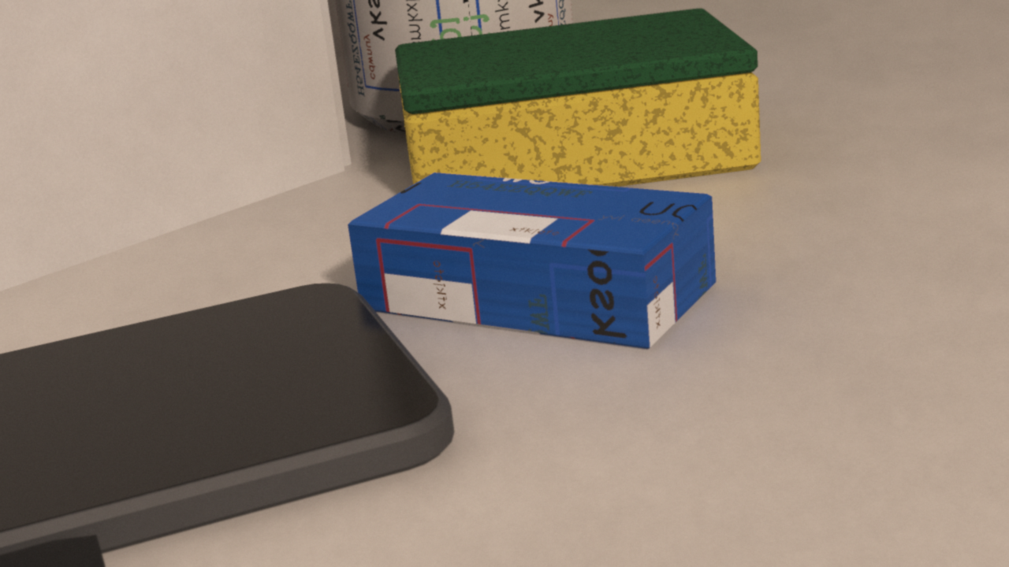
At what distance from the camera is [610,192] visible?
0.976ft

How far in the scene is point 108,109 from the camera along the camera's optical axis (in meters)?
0.35

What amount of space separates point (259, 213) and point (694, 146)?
0.378 ft

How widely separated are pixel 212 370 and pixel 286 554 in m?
0.06

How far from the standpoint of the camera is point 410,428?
235 millimetres

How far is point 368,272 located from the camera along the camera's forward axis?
300mm

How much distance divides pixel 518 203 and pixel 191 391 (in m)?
0.08

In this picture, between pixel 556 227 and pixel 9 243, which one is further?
pixel 9 243

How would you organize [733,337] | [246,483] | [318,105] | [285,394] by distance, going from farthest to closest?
[318,105] → [733,337] → [285,394] → [246,483]

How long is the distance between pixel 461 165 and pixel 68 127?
0.10m

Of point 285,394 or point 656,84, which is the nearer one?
point 285,394

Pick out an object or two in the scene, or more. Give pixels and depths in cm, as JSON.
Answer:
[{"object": "sponge", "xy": [584, 101], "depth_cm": 35.5}]

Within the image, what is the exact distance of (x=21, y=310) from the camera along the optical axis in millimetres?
326

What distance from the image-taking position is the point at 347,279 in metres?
0.32

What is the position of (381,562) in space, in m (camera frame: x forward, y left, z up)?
(0.212, 0.018, -0.042)

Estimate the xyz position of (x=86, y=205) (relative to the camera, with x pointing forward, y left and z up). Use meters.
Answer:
(0.350, 0.103, 0.019)

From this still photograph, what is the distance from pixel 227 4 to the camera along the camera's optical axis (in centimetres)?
36.6

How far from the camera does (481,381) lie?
267 mm
